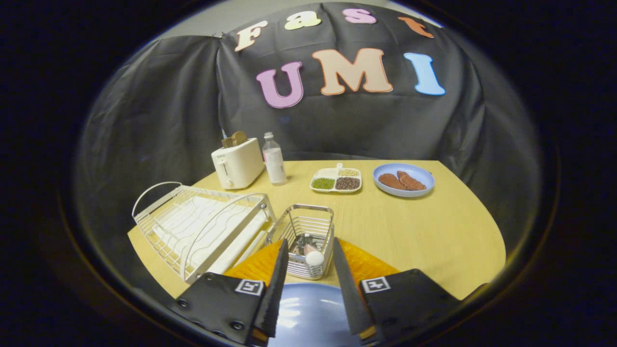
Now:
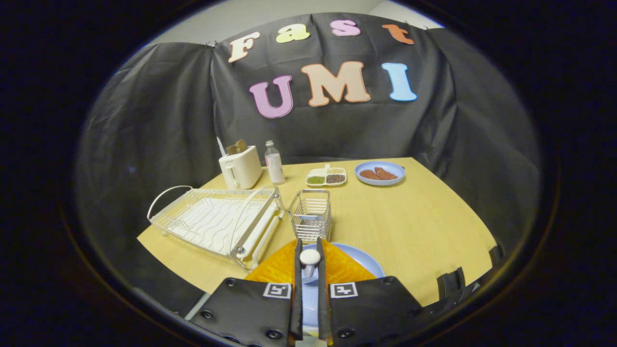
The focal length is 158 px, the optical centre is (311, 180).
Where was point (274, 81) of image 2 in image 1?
[283, 68]
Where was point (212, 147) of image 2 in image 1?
[216, 139]
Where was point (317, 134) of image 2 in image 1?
[331, 128]
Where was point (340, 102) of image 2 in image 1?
[358, 91]
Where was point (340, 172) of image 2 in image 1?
[354, 174]
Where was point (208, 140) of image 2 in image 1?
[212, 132]
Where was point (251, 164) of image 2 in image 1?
[249, 159]
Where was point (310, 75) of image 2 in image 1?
[322, 61]
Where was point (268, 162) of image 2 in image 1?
[266, 158]
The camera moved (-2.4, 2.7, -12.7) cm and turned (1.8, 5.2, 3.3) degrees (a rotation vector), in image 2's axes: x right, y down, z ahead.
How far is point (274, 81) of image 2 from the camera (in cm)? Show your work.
Match in image 1: (283, 68)
Lens distortion: too large to triangulate
Depth by eye ≈ 79.0 cm
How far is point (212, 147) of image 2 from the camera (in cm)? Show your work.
Match in image 1: (216, 139)
Lens distortion: too large to triangulate
Depth by eye ≈ 101.5 cm
